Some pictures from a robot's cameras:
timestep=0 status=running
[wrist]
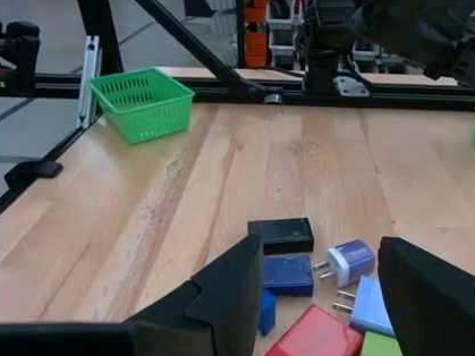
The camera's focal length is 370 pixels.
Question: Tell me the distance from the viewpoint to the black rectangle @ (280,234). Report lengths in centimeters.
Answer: Roughly 34.5 cm from the viewpoint.

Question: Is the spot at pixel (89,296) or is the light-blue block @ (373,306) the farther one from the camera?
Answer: The more distant is the spot at pixel (89,296).

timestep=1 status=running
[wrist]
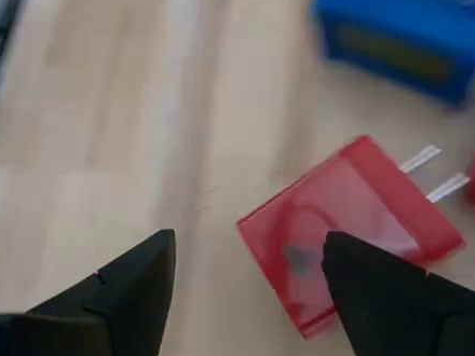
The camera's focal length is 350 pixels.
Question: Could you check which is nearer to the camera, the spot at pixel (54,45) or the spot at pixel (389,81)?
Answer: Looks like the spot at pixel (389,81).

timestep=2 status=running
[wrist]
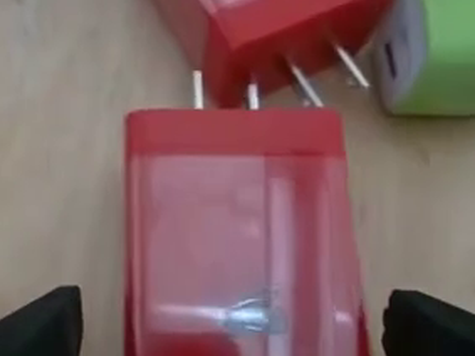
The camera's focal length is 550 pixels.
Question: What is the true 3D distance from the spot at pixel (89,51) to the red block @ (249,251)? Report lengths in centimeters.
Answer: It comes to 7.9 cm.

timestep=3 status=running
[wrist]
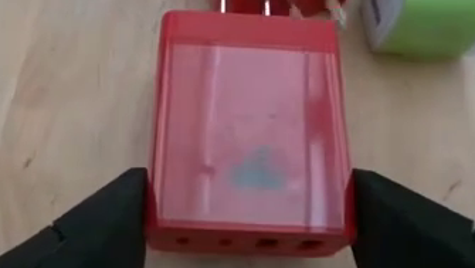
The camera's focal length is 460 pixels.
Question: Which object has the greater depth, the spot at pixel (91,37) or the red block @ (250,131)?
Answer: The spot at pixel (91,37) lies farther out.

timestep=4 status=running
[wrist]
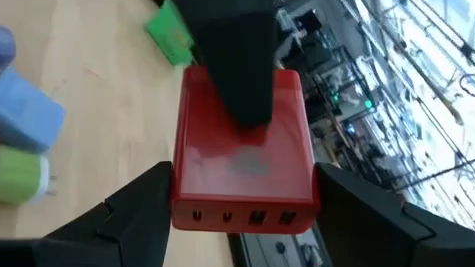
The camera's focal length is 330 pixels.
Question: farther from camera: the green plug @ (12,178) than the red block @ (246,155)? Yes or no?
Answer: Yes

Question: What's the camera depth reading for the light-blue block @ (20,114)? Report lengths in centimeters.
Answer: The depth is 21.3 cm.

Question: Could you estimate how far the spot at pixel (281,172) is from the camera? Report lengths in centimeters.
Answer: 9.7 cm or so.

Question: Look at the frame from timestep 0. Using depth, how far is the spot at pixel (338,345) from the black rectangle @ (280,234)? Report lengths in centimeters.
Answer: It comes to 12.7 cm.

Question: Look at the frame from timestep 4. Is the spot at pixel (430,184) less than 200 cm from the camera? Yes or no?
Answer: No

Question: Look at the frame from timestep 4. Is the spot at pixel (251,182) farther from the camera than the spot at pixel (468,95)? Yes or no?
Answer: No

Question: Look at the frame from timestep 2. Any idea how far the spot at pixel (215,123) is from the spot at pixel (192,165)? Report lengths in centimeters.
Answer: I get 1.0 cm.

